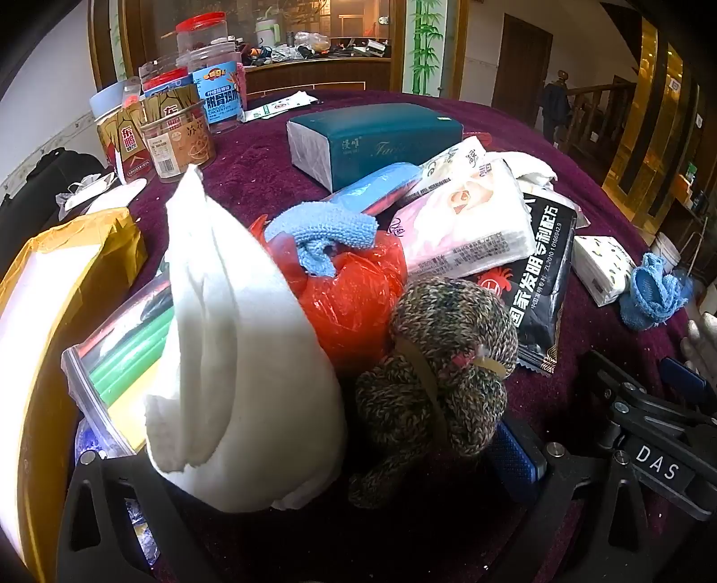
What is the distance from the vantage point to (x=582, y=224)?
12.6 cm

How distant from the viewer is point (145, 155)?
262 millimetres

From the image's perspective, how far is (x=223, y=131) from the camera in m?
0.344

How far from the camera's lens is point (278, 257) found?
0.303 ft

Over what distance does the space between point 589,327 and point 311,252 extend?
176 millimetres

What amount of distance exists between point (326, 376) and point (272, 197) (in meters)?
0.182

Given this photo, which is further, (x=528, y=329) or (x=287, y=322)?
(x=528, y=329)

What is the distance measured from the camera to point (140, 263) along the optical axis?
15.9 cm

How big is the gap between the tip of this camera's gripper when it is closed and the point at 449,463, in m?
0.060

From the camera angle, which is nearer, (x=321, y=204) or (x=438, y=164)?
(x=321, y=204)

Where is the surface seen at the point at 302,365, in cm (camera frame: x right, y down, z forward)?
(-1.2, 1.3, 6.4)

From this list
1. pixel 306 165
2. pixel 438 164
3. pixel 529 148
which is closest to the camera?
pixel 438 164

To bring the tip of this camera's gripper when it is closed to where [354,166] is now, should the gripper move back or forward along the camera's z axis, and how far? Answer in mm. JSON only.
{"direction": "forward", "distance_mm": 55}

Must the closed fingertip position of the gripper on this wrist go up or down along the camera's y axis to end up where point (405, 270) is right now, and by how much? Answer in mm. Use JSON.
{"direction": "up", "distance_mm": 52}

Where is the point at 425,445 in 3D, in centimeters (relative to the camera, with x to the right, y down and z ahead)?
(2.0, 3.9, 7.0)

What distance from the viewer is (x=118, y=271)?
0.135 meters

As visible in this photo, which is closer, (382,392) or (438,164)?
(382,392)

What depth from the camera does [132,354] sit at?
0.074m

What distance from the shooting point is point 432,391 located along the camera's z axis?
7.0 cm

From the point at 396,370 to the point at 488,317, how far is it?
0.108 feet

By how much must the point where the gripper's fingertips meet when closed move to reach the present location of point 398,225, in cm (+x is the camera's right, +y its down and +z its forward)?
(2.4, -8.0, 1.2)

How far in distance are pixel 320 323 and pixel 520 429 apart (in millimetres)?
75

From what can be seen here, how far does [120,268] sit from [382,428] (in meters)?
0.191

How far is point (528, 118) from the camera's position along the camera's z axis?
3.059m

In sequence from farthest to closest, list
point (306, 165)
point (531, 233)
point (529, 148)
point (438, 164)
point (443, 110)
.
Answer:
point (443, 110) → point (529, 148) → point (306, 165) → point (438, 164) → point (531, 233)

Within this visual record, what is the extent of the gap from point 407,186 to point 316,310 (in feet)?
0.378

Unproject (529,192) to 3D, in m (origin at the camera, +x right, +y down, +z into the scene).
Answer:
(0.100, -0.067, 0.124)
